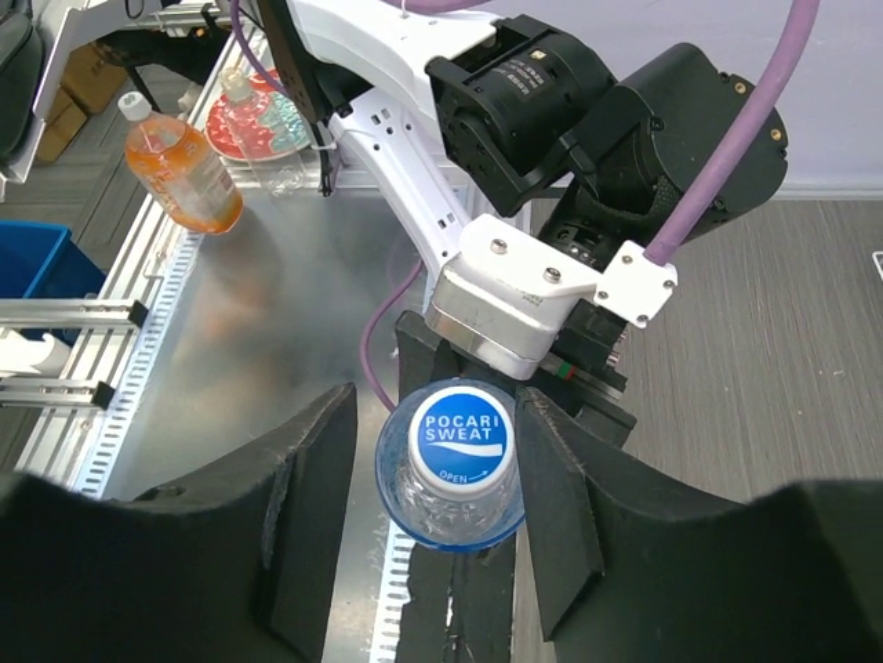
If the white cap seen at (133,104) were slid straight up to the top edge of the photo, would it still be in the right half?
A) no
B) yes

A) no

Which half of the photo, left or right, would you crop off to get rid of the bottle seen at (173,159)?
A) right
B) left

B) left

